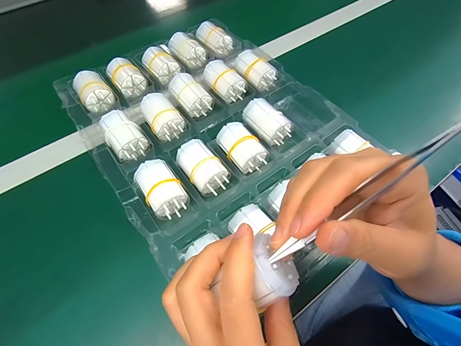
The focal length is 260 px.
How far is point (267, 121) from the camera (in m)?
0.32
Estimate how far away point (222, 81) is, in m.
0.35
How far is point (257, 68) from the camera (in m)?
0.37
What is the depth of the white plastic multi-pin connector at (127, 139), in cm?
31.9
